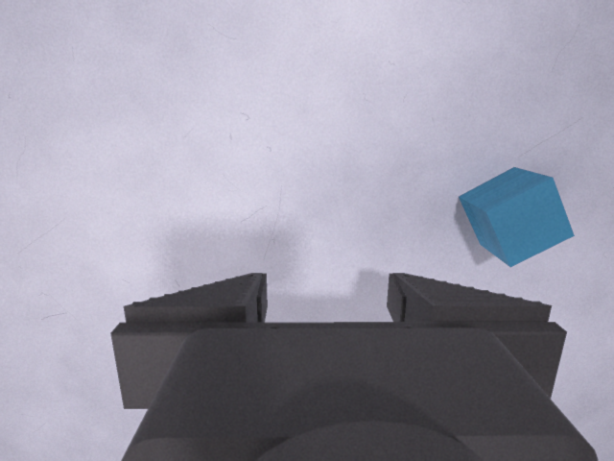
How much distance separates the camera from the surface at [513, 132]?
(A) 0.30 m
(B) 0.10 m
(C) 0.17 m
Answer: (C)
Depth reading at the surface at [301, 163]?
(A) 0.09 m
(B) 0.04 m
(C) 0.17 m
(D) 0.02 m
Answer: (C)
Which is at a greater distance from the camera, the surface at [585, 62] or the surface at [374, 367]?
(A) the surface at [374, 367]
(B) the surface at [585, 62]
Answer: (B)
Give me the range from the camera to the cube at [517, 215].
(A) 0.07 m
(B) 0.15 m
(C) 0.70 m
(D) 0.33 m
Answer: (B)
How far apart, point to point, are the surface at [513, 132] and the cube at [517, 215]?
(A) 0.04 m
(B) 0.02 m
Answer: (A)
